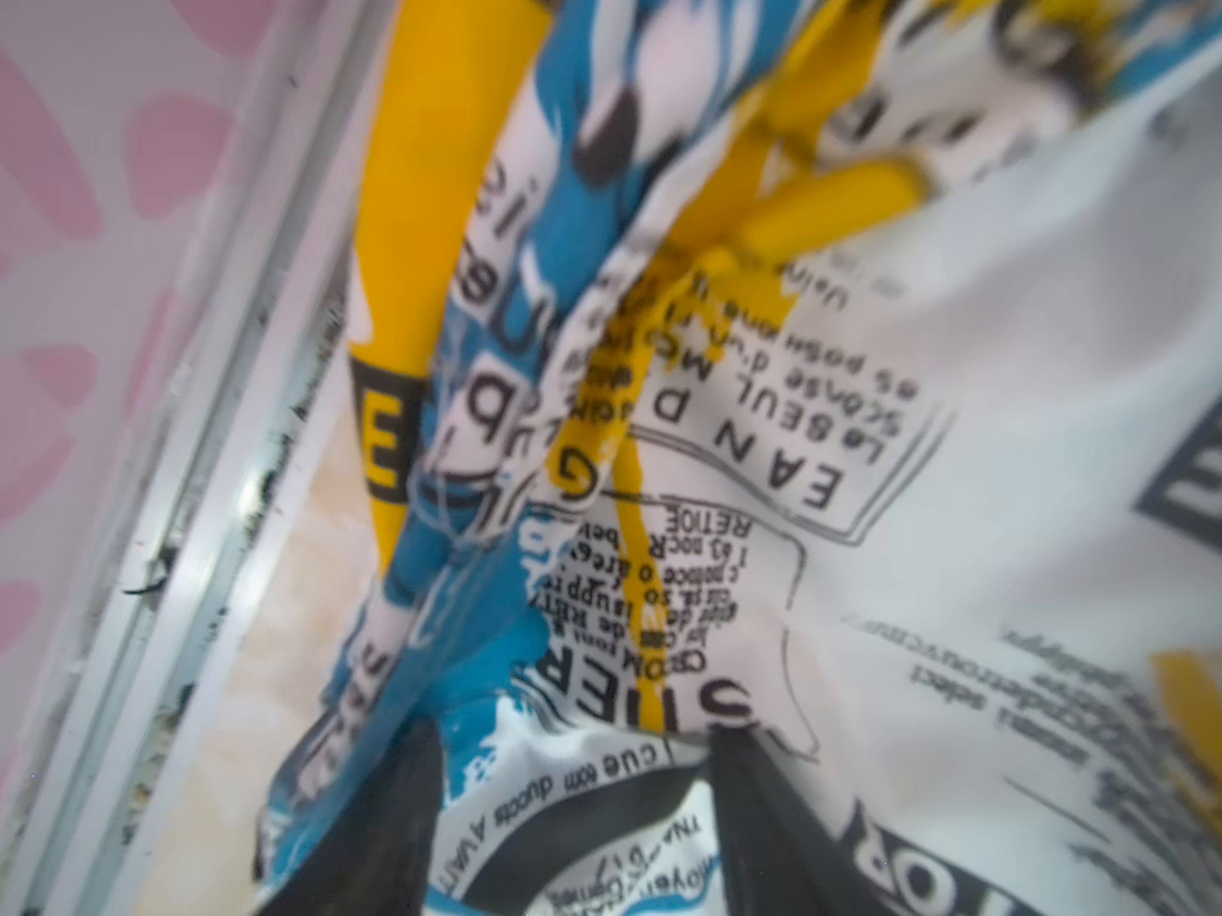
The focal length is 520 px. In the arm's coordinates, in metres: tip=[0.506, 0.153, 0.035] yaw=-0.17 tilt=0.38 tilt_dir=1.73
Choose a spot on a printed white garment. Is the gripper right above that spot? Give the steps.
Printed white garment: at (978, 388)
Where the gripper would land: (572, 750)
Error right in the image ≈ 0.052 m
Error up in the image ≈ 0.061 m
Image right, in the arm's axes = (cos(yaw), sin(yaw)) = (cos(-0.17), sin(-0.17)) = (0.986, -0.169)
Image up, in the arm's axes = (-sin(yaw), cos(yaw)) = (0.169, 0.986)
Move = error right × image right + error up × image up = 0.052 × (0.986, -0.169) + 0.061 × (0.169, 0.986) = (0.062, 0.051) m
Goal = tip + move = (0.506, 0.153) + (0.062, 0.051) = (0.568, 0.204) m
Length of the move = √(0.062² + 0.051²) = 0.080 m
Lined up (within 0.02 m)? 0.080 ≥ 0.02, so no
